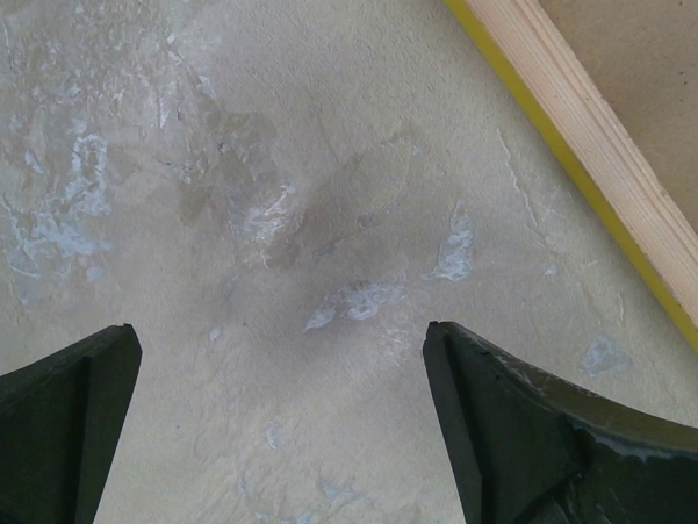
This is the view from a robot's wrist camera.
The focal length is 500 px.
left or right of the jaws: the brown backing board near x=614, y=7 Answer: right
Measured only along the gripper's pointing direction, how far away from the fingertips is the brown backing board near x=614, y=7 (meters)? Answer: 0.070
